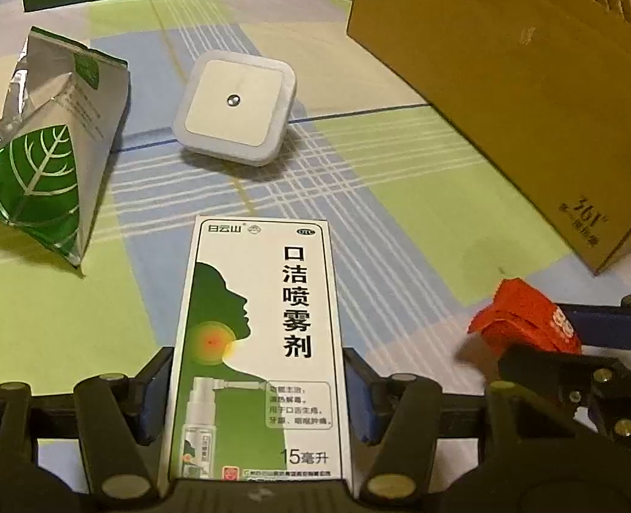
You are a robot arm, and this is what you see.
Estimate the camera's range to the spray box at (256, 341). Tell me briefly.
The camera sees the spray box at (256, 341) at a depth of 14.0 cm.

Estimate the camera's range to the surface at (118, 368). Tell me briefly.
The camera sees the surface at (118, 368) at a depth of 16.4 cm.

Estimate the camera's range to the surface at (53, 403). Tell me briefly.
The camera sees the surface at (53, 403) at a depth of 8.6 cm.

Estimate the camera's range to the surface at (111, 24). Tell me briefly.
The camera sees the surface at (111, 24) at a depth of 36.0 cm.

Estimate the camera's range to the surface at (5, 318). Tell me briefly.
The camera sees the surface at (5, 318) at a depth of 16.3 cm.

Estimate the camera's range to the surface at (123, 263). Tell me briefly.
The camera sees the surface at (123, 263) at a depth of 19.7 cm.

